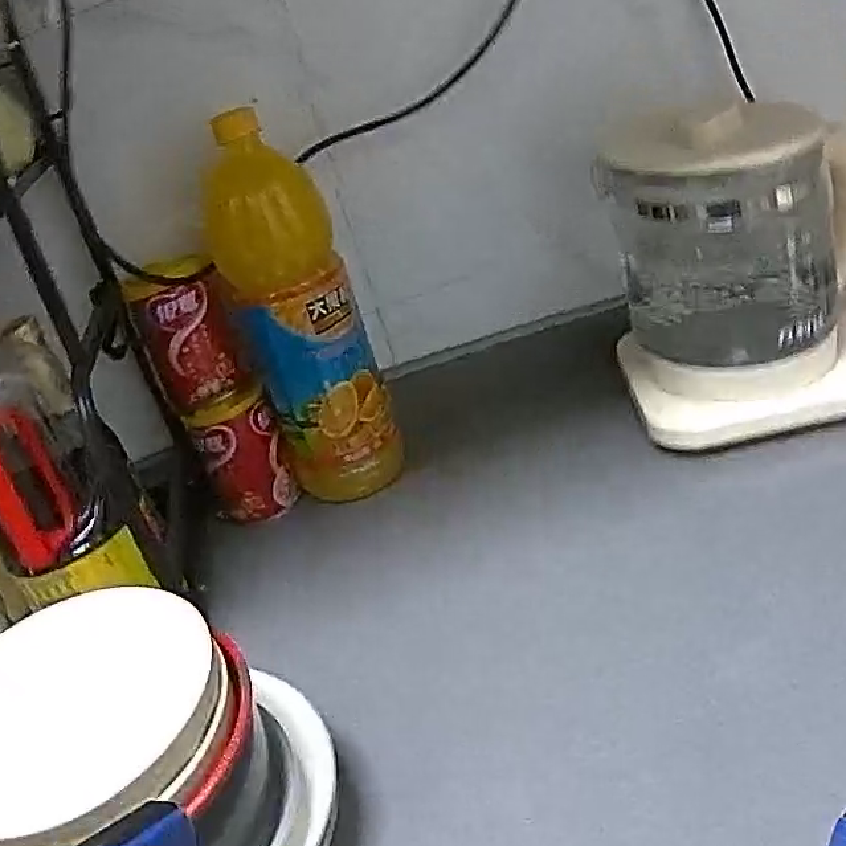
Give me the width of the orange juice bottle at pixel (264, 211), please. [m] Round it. approximately 0.08 m
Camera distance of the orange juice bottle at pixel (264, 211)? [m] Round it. approximately 0.56 m
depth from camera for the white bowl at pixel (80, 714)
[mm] approximately 407 mm
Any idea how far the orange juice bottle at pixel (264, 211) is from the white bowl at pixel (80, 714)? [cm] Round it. approximately 32 cm
